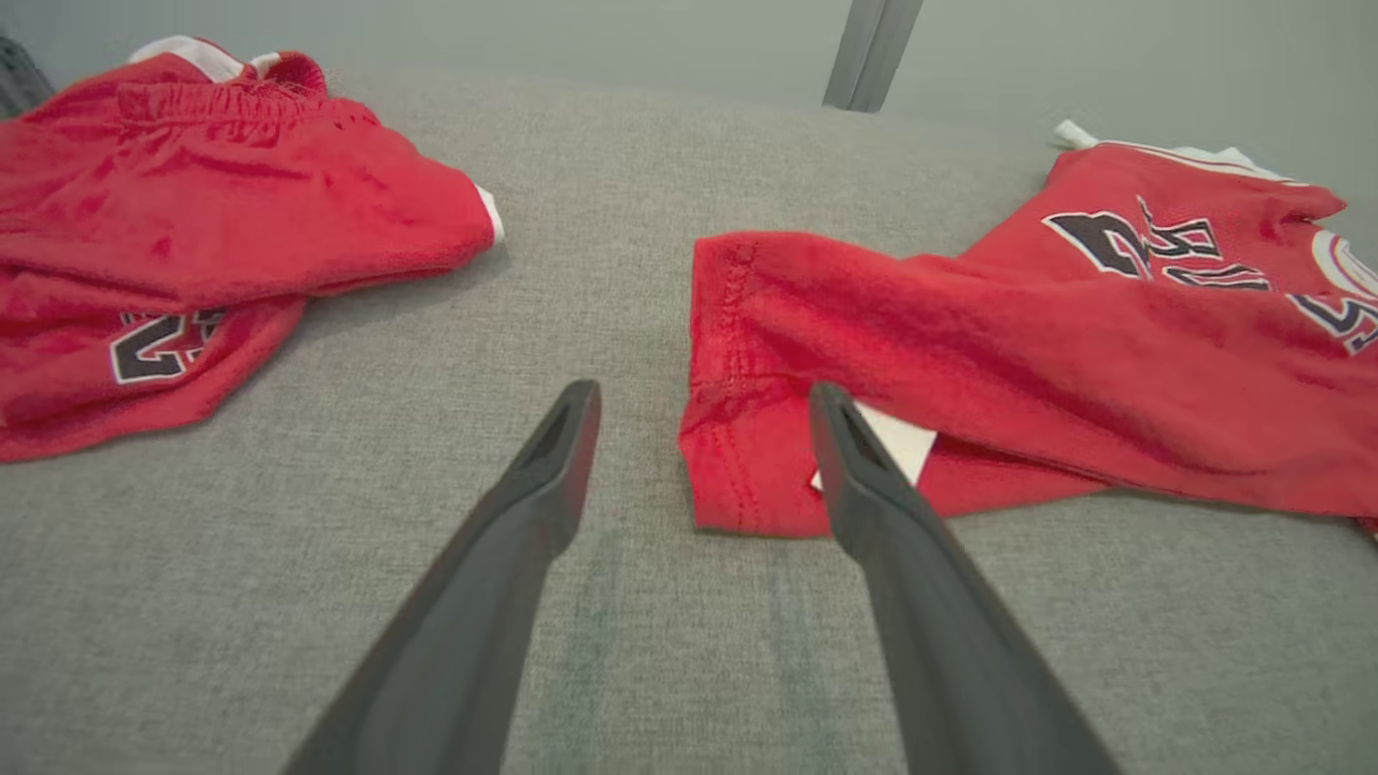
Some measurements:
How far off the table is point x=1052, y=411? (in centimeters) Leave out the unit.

2.8

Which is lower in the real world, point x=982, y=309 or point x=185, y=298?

point x=185, y=298

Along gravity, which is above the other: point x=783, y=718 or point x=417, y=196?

point x=417, y=196

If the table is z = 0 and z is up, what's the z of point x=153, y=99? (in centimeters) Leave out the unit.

2.9

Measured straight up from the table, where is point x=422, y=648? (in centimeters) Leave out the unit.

8.6

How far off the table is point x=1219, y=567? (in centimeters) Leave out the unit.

0.0

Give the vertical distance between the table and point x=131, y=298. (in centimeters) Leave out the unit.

2.2

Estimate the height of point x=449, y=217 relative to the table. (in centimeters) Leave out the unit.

2.4

